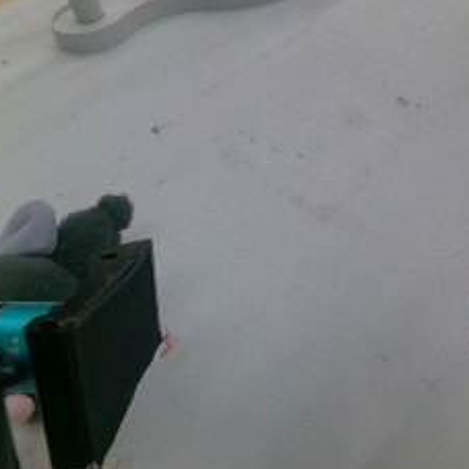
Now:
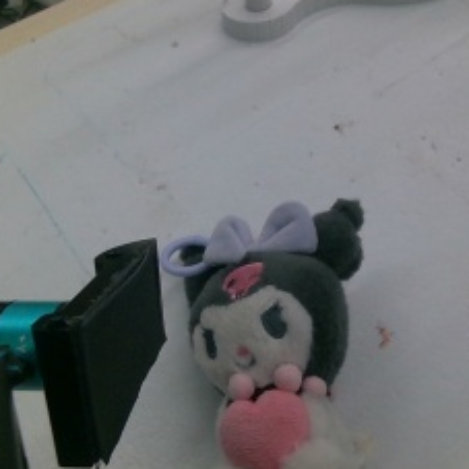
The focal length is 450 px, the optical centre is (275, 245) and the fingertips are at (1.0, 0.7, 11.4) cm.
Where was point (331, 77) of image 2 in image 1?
[158, 81]
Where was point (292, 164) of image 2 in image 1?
[101, 170]
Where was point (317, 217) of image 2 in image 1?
[70, 216]
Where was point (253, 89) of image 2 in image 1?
[75, 100]
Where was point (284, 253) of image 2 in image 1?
[10, 256]
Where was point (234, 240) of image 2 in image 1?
out of view
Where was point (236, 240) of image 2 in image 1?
out of view
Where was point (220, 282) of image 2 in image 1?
out of view
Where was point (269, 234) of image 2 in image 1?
[4, 238]
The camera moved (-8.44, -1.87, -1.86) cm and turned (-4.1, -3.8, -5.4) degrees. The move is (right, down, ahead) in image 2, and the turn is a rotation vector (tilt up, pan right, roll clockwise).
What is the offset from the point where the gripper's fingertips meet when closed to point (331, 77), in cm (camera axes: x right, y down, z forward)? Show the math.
Same point in image 1: (158, 81)
Lens distortion: small
Without the rotation = (158, 81) rotated by (4.1, 3.8, 5.4) degrees = (204, 37)
Parallax in x = 204 − 331 = -127 px
Pixels from centre = 204 − 275 = -71 px
Depth = (focal length × move right − pixels from centre × move ahead) ÷ parallax = (450 × (-8.44) − (-71) × (-1.86)) ÷ (-127) = (-3798 − 132.06) ÷ (-127) = -3930.06 ÷ (-127) = 30.9 cm
Right of the camera = (x − centre x) × depth ÷ focal length = (331 − 275) × 30.9 ÷ 450 = 3.8 cm
Down from the camera = (y − centre y) × depth ÷ focal length = (77 − 245) × 30.9 ÷ 450 = -11.5 cm
From the fingertips = (right, down, depth) − fingertips = (3.8, -11.5, 30.9) − (1.0, 0.7, 11.4) = (2.8, -12.2, 19.5) cm
Between the fingers? no
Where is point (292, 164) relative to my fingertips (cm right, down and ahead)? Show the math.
Same point in image 1: (101, 170)
Lens distortion: small
Without the rotation = (101, 170) rotated by (4.1, 3.8, 5.4) degrees = (141, 124)
Parallax in x = 141 − 292 = -151 px
Pixels from centre = 141 − 275 = -134 px
Depth = (focal length × move right − pixels from centre × move ahead) ÷ parallax = (450 × (-8.44) − (-134) × (-1.86)) ÷ (-151) = (-3798 − 249.24) ÷ (-151) = -4047.24 ÷ (-151) = 26.8 cm
Right of the camera = (x − centre x) × depth ÷ focal length = (292 − 275) × 26.8 ÷ 450 = 1.0 cm
Down from the camera = (y − centre y) × depth ÷ focal length = (164 − 245) × 26.8 ÷ 450 = -4.8 cm
From the fingertips = (right, down, depth) − fingertips = (1.0, -4.8, 26.8) − (1.0, 0.7, 11.4) = (0.0, -5.5, 15.4) cm
Between the fingers? no
